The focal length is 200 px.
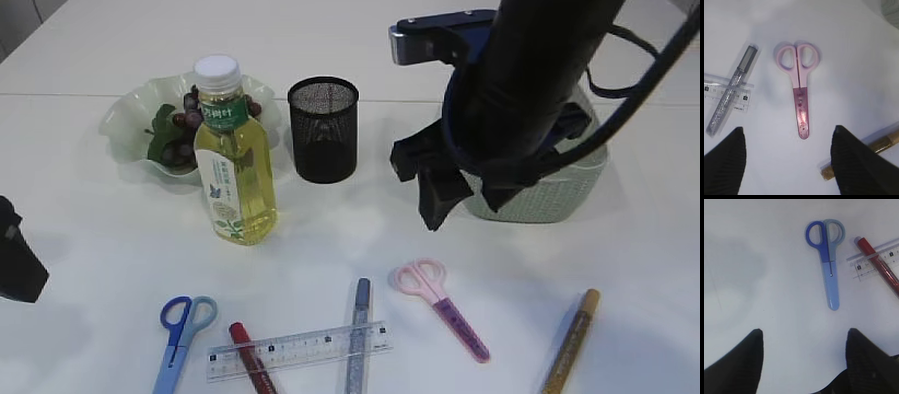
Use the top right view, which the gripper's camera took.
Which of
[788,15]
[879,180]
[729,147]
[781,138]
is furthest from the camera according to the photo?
[781,138]

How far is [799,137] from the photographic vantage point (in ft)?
0.889

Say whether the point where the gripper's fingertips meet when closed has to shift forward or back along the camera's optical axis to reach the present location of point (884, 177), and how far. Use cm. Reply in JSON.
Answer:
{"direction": "back", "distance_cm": 5.0}

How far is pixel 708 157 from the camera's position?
83 mm

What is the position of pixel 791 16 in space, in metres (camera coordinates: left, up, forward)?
(0.013, 0.100, 0.242)

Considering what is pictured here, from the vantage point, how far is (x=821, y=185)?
0.283 metres

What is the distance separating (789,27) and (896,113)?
17.4 centimetres

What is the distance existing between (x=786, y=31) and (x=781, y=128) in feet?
0.414

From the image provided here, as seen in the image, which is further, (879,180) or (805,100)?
(805,100)

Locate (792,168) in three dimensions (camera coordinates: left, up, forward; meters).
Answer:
(0.013, -0.097, 0.279)

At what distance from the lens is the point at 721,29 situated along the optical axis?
245 millimetres

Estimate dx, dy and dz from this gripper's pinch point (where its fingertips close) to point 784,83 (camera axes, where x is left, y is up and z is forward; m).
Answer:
(0.013, 0.039, 0.136)

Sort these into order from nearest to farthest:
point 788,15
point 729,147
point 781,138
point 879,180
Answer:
point 879,180, point 729,147, point 788,15, point 781,138

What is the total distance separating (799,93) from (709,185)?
0.192 metres

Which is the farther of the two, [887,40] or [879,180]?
[887,40]

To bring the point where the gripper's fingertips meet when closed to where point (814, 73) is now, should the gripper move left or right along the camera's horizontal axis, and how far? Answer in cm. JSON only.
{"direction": "right", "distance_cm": 2.4}

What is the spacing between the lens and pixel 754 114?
26.6cm

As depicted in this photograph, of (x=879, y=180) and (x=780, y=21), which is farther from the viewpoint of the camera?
(x=780, y=21)

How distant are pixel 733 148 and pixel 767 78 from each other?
0.556ft

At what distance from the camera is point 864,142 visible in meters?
0.271

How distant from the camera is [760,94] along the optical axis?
0.260m

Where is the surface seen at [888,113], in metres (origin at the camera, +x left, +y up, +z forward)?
(-0.110, -0.020, 0.263)

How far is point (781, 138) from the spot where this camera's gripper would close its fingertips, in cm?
15.5

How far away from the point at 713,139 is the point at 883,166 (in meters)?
0.249

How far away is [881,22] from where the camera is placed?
242 millimetres

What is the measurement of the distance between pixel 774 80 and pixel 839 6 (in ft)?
0.392

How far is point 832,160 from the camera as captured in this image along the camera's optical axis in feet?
0.391
